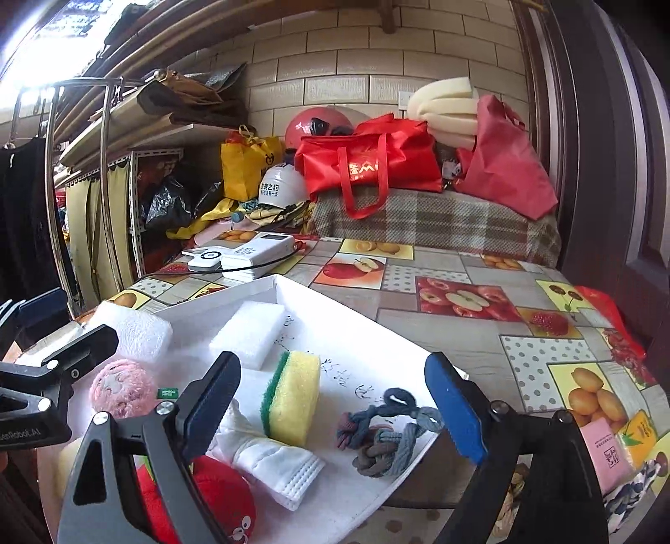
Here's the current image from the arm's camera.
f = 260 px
Input: Which is at less depth: point [414, 390] or the folded white cloth at [268, 460]?
Output: folded white cloth at [268, 460]
Input: Need depth of point [499, 142] from the camera. In cm, please. Just the number.
Output: 49.5
Input: Does point [267, 318] or point [245, 187] sit farther from the camera?
Output: point [245, 187]
Input: What's the front-to-back distance from point [152, 363] to point [392, 73], relative to the camera, in cm? Just the number.
Output: 57.3
Input: Could you check if point [362, 457] is closer to the camera than 6.5 cm?
Output: No
